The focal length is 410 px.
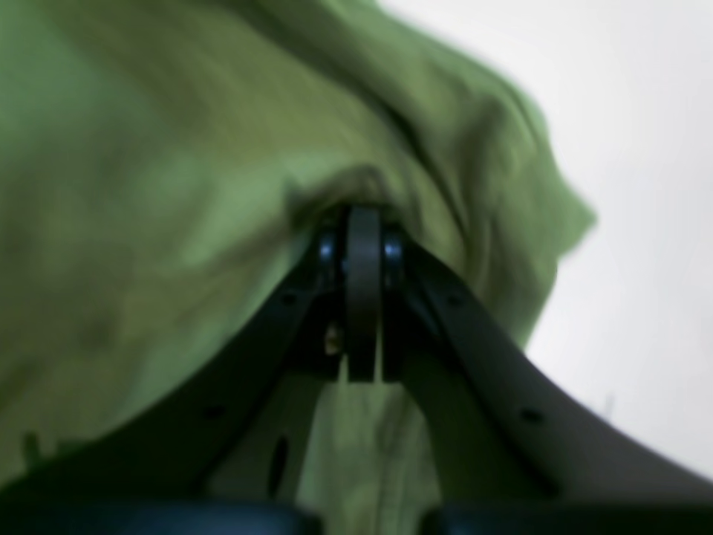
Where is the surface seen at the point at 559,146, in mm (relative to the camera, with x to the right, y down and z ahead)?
(61, -37, 121)

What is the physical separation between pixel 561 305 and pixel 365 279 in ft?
0.27

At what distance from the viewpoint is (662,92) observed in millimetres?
121

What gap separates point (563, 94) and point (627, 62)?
0.071ft

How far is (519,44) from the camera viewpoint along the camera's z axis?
0.11 meters

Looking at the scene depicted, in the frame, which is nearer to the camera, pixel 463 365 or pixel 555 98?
pixel 463 365

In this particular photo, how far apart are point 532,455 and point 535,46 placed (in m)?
0.11

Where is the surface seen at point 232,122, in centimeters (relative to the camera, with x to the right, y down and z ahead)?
(-3.5, -4.1, 11.5)

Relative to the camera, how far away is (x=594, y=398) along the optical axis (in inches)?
5.83

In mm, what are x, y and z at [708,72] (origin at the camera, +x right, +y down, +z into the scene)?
(109, -60, 121)

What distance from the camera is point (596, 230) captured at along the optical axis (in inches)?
5.14

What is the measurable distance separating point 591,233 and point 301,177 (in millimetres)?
95

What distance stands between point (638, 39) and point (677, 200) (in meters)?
0.05

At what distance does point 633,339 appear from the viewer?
0.14 m

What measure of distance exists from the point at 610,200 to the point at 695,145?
3.3 cm

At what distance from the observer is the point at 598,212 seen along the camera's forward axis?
0.13 metres

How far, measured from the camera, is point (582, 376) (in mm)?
145

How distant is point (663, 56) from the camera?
0.12 meters

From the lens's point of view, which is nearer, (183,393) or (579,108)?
(183,393)

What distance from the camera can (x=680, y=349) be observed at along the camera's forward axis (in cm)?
14.7
